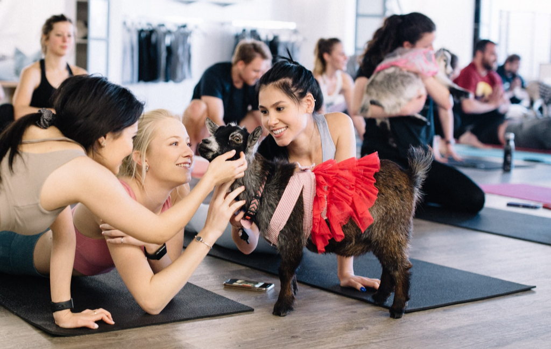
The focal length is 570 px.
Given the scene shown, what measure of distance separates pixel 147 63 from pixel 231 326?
8131 mm

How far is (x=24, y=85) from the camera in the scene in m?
4.93

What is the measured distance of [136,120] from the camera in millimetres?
1880

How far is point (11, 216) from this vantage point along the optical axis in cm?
173

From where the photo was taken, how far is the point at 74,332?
190cm

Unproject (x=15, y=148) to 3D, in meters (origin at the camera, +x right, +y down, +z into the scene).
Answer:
(-0.78, -0.08, 1.72)

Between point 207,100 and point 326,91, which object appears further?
point 326,91

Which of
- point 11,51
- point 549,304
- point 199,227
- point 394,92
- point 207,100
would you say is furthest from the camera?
point 11,51

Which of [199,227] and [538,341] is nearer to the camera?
[538,341]

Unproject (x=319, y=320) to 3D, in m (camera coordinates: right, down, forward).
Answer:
(0.16, 0.54, 2.12)

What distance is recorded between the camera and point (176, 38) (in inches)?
380

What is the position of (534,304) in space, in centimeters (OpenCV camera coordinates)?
(106, 53, 234)

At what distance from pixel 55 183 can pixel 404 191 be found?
1.23 m

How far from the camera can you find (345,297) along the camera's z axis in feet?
7.86

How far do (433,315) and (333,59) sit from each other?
14.0 ft

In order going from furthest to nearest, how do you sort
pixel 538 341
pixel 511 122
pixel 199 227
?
pixel 511 122 → pixel 199 227 → pixel 538 341

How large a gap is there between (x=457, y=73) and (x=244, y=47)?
466cm

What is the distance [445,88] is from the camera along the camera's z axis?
4.29 m

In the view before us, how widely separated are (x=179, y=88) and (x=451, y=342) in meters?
8.86

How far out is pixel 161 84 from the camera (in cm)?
1005

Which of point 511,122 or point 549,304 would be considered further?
point 511,122

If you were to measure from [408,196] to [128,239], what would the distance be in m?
1.04

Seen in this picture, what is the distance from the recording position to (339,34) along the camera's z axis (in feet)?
33.5
